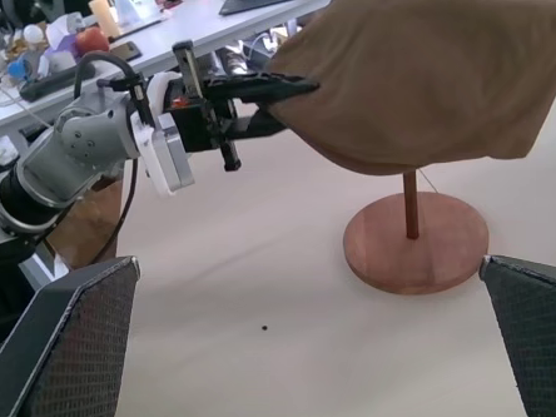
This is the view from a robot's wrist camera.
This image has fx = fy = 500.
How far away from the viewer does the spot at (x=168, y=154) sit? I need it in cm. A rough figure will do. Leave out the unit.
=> 36
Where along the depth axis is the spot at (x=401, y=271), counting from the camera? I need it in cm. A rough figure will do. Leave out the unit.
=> 47
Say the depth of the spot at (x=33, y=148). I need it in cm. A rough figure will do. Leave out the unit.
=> 42
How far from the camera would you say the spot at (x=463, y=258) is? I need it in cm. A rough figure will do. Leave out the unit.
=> 47
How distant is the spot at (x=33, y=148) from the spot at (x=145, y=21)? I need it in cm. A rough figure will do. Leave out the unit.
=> 116
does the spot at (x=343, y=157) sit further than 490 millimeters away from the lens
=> no
